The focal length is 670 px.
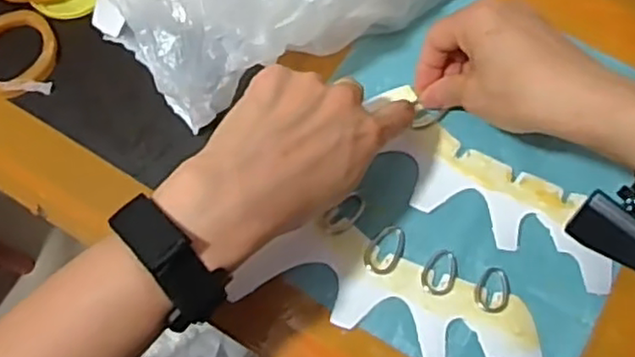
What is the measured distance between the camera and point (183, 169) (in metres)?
0.315

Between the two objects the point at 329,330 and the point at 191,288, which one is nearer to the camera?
the point at 191,288

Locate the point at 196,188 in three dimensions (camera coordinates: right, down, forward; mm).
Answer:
(-56, 4, 310)

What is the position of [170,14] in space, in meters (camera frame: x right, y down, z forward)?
(-0.089, -0.100, 0.410)

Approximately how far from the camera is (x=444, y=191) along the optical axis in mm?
433

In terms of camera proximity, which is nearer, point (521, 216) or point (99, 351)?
point (99, 351)

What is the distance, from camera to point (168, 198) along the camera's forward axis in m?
0.308

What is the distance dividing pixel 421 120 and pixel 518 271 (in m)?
0.116

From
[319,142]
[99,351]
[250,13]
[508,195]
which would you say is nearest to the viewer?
[99,351]

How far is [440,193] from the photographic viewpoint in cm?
43.3

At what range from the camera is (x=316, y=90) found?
354 millimetres

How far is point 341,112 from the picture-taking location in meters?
0.353

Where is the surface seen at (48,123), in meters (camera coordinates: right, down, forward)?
(-0.185, -0.038, 0.463)

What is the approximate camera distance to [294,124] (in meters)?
0.338

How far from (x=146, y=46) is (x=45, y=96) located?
0.347ft

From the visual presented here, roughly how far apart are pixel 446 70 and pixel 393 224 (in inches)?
4.28

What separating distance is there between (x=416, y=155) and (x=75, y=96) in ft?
0.778

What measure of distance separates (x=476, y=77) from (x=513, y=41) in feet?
0.105

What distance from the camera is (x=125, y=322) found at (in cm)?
29.3

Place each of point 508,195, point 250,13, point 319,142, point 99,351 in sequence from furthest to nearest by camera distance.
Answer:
point 508,195 → point 250,13 → point 319,142 → point 99,351

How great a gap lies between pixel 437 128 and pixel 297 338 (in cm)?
16.4

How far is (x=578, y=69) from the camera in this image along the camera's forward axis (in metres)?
0.353
